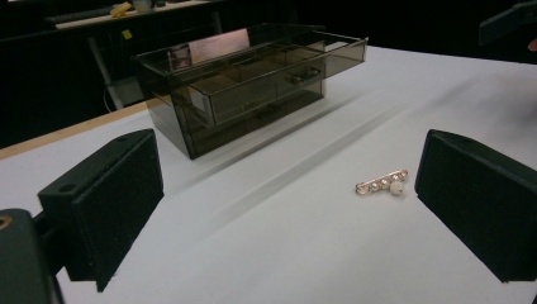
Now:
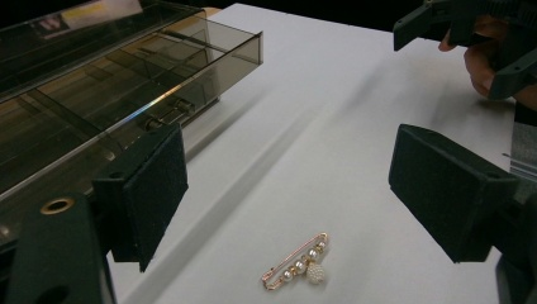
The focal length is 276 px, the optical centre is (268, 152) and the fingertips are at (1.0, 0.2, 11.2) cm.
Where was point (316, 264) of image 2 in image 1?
[398, 183]
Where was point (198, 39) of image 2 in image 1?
[316, 49]
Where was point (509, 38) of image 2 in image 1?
out of view
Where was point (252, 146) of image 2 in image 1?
[349, 122]
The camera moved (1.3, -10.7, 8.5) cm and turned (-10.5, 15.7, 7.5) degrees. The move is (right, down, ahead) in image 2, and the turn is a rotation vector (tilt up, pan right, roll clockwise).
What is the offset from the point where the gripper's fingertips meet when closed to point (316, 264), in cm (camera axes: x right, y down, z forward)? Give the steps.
Match in image 1: (398, 183)
Lens distortion: small
With the camera's turn undone = (398, 183) rotated by (10.5, -15.7, -7.5) degrees = (314, 121)
Disparity in y = 121 - 264 = -143 px
Pixels from centre = 121 - 152 = -31 px
Depth = (focal length * move down - pixels from centre * move ahead) / disparity = (276 * (-10.7) - (-31) * 8.5) / (-143) = (-2953.2 - (-263.5)) / (-143) = -2689.7 / (-143) = 18.8 cm
Right of the camera = (x - centre x) * depth / focal length = (316 - 268) * 18.8 / 276 = 3.3 cm
Down from the camera = (y - centre y) * depth / focal length = (264 - 152) * 18.8 / 276 = 7.6 cm
Offset = (right, down, depth) - fingertips = (3.3, 7.6, 18.8) - (1.0, 0.2, 11.2) = (2.3, 7.4, 7.6) cm
Would closing now pinch that exact spot? no
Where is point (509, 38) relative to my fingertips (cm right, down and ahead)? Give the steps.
Match in image 1: out of view, so can't triangulate
Estimated depth ≈ 23.9 cm
Right of the camera ≈ 21.1 cm
Down from the camera ≈ -9.9 cm
Offset = (right, down, depth) - fingertips = (21.1, -9.9, 23.9) - (1.0, 0.2, 11.2) = (20.1, -10.1, 12.7) cm
Would closing now pinch that exact spot? no
